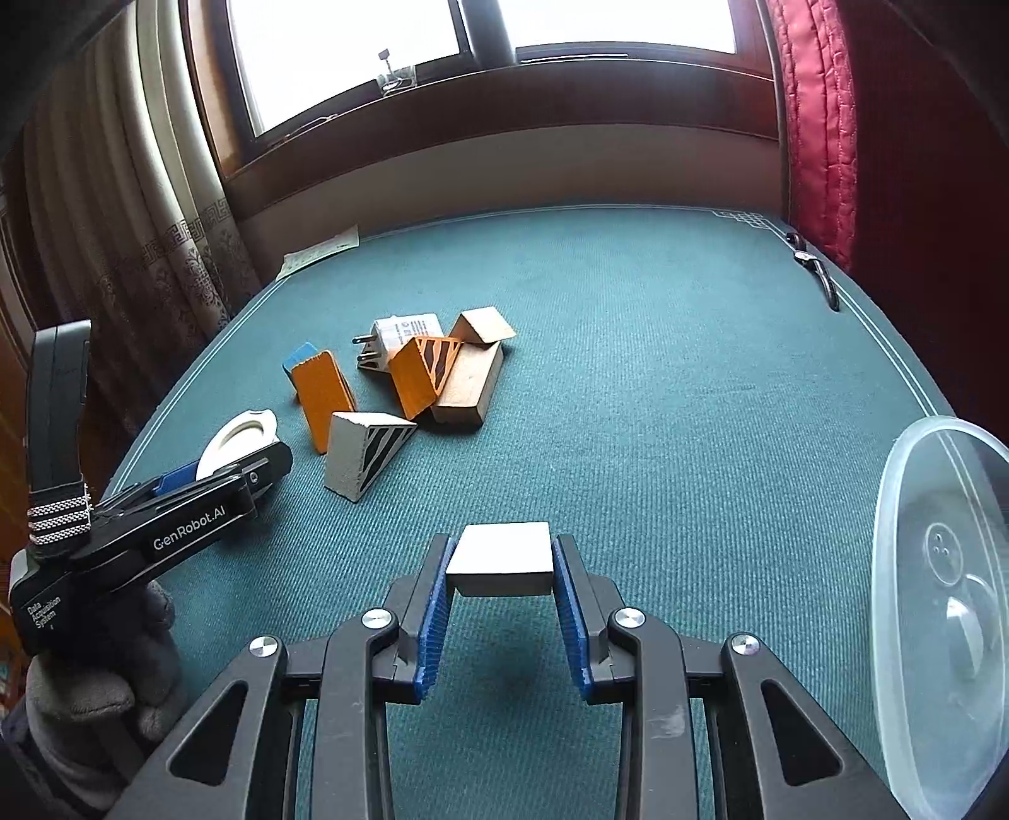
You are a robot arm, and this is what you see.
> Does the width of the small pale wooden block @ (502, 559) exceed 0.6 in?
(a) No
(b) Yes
b
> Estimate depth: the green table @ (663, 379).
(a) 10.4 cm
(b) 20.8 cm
b
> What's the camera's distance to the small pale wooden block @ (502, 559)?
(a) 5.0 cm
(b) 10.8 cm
b
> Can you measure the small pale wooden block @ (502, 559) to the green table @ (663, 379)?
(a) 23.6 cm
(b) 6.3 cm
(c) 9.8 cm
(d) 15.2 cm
d
